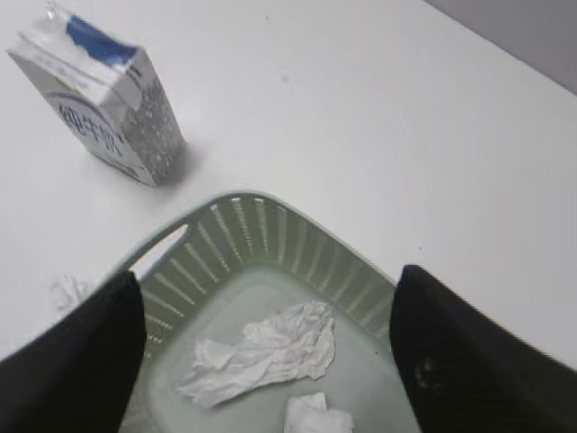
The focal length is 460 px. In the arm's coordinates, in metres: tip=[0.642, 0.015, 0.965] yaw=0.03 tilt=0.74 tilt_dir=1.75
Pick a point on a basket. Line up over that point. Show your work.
Basket: pixel (255, 229)
Where the gripper would land: (304, 336)
Offset right in the image ≈ -0.022 m
Offset up in the image ≈ 0.057 m
Image right, in the arm's axes = (cos(yaw), sin(yaw)) = (cos(0.03), sin(0.03)) = (1.000, 0.030)
Image up, in the arm's axes = (-sin(yaw), cos(yaw)) = (-0.030, 1.000)
Move = offset right × image right + offset up × image up = -0.022 × (1.000, 0.030) + 0.057 × (-0.030, 1.000) = (-0.024, 0.056) m
Goal = tip + move = (0.642, 0.015) + (-0.024, 0.056) = (0.618, 0.071) m
Distance to move = √((-0.024)² + 0.056²) = 0.061 m
Lined up before the move (within 0.02 m)? 0.061 ≥ 0.02, so no
